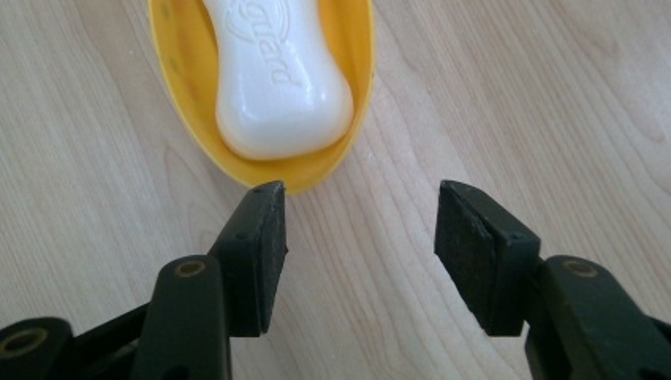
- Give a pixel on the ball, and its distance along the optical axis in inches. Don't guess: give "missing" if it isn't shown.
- missing
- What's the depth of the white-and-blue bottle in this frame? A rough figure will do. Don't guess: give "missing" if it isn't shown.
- missing
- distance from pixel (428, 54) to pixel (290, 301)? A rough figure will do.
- About 6 inches.
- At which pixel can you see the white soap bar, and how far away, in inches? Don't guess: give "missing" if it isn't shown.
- (272, 75), 5 inches
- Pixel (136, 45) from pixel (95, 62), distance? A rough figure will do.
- About 1 inch.
